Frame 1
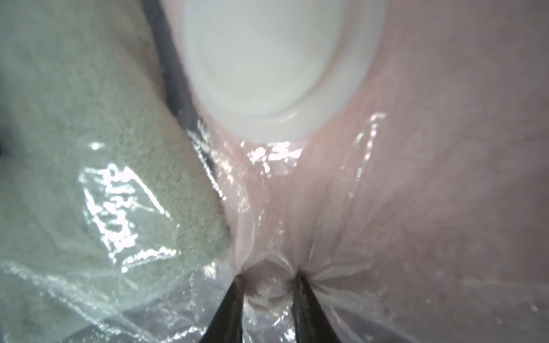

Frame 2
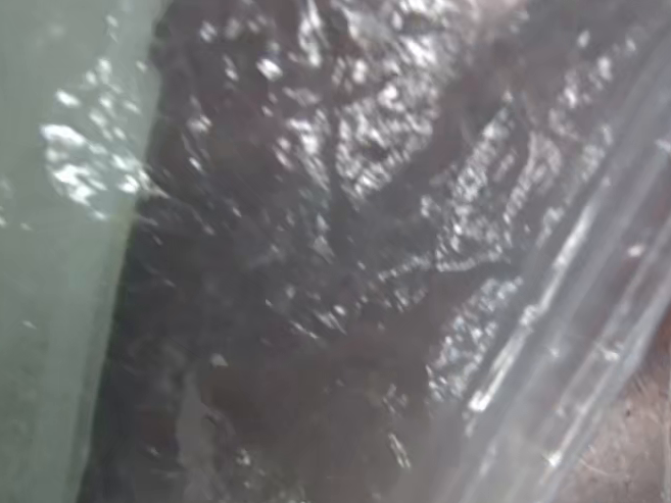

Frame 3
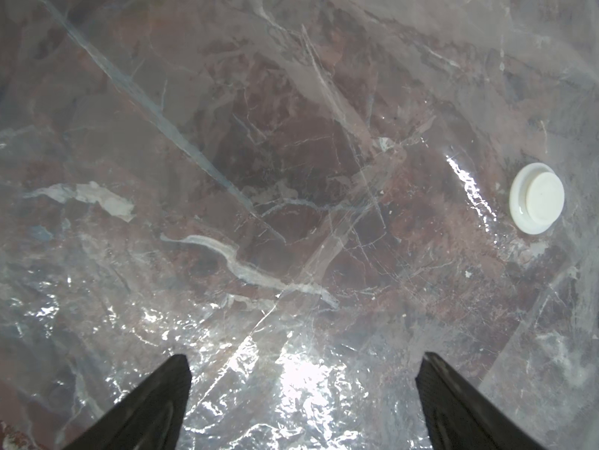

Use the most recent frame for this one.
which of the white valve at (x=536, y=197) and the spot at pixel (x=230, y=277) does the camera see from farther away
The white valve at (x=536, y=197).
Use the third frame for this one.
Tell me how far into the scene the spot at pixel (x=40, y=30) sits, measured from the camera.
5.4 inches.
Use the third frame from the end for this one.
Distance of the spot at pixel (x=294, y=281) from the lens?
3.8 inches.
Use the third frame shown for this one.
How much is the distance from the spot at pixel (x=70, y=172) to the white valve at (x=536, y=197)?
12.7 inches.
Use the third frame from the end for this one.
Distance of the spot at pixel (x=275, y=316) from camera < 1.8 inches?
No.
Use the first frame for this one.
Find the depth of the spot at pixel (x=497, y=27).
2.5 inches.
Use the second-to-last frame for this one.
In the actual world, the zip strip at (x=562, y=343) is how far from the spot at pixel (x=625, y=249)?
1.1 inches.
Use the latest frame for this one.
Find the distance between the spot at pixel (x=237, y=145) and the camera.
6.4 inches.
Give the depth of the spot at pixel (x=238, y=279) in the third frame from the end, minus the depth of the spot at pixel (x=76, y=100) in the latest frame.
-2.2 inches.
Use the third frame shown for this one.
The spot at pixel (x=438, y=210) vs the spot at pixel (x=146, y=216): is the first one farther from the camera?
Yes.
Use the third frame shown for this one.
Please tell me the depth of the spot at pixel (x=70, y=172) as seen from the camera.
5.7 inches.
